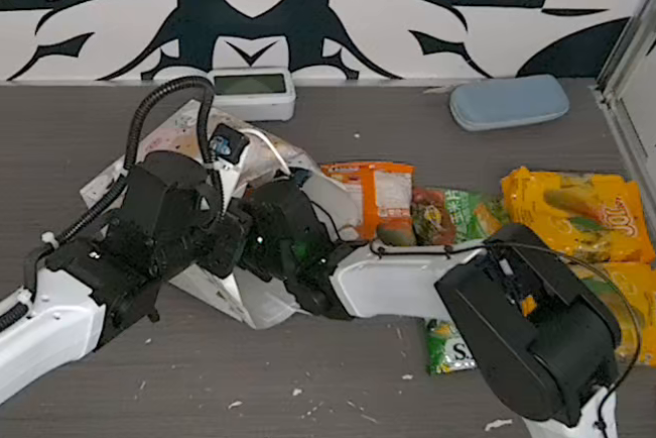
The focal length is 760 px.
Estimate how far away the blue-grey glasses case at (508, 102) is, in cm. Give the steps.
Physical size ≈ 18.6 cm
Edge pixels: (449, 107), (568, 98)
Size in the image = √((568 − 449)² + (107 − 98)²) = 119 px
Distance = focal length × physical size ÷ size in the image = 760 × 18.6 ÷ 119 = 118.8 cm
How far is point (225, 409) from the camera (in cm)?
90.1
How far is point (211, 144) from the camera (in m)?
0.713
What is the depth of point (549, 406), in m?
0.550
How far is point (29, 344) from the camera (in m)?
0.535
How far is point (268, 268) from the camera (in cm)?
87.0
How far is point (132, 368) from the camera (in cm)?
93.2
